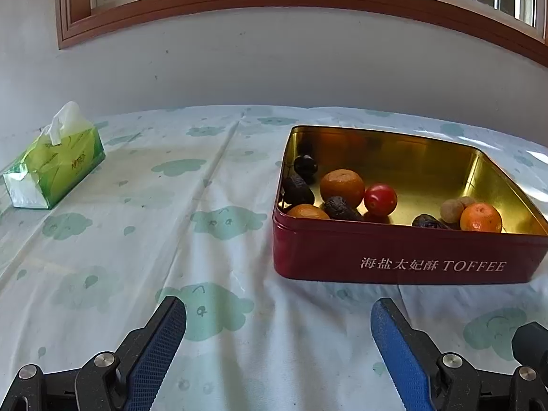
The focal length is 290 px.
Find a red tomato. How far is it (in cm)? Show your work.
Position in the image: (379, 197)
Edge pixels: (380, 183), (380, 216)
Size in pixels = 216 - 183 = 33 px
Actual size: about 2.9 cm
Depth = focal length * actual size / size in pixels = 290 * 2.9 / 33 = 25.5 cm
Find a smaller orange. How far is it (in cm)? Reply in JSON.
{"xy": [479, 216], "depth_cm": 20.8}
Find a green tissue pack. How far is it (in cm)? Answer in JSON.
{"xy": [63, 154], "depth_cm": 28.4}
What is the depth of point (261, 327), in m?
0.17
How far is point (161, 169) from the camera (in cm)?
33.6
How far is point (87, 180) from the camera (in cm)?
31.9
